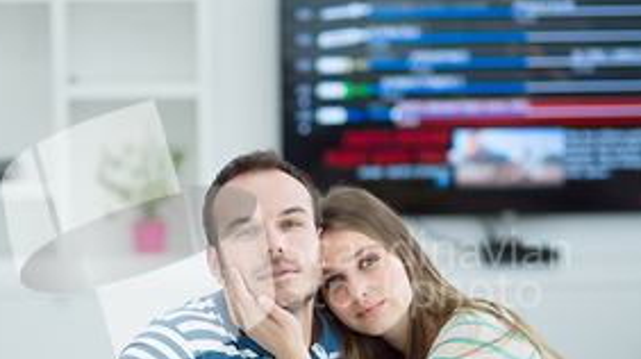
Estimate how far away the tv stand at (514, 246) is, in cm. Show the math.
Endpoints: (478, 250), (559, 250)
Real size ≈ 28.6 cm
Size in pixels = 559 − 478 = 81 px
Focal length ≈ 1080 px
Depth = focal length × real size ÷ size in pixels = 1080 × 28.6 ÷ 81 = 381.3 cm
